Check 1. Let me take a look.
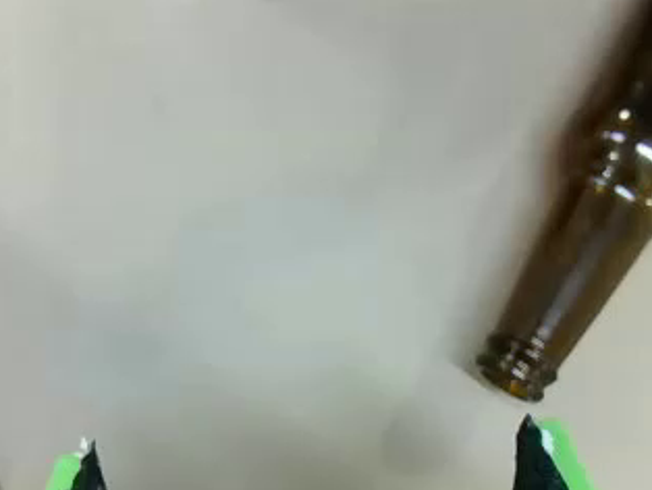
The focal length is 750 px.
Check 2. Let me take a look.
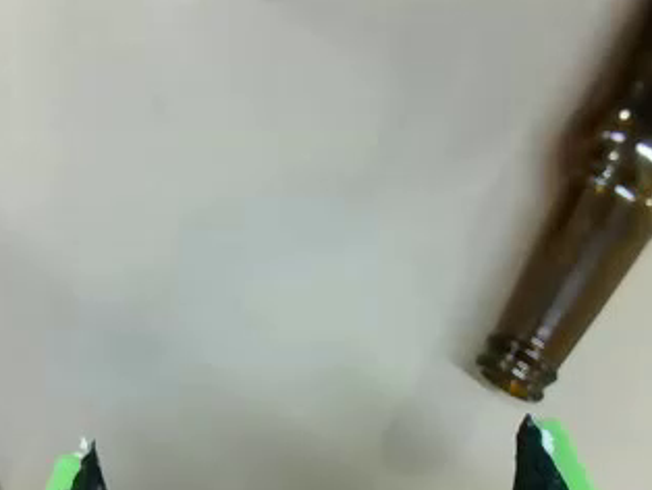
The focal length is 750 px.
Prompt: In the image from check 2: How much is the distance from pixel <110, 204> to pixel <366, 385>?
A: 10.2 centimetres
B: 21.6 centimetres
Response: A

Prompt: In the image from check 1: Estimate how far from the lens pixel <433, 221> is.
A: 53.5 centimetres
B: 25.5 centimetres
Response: B

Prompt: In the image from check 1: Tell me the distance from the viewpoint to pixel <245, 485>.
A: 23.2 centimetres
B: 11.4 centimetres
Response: A

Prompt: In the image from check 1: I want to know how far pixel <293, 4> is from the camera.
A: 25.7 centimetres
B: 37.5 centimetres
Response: A

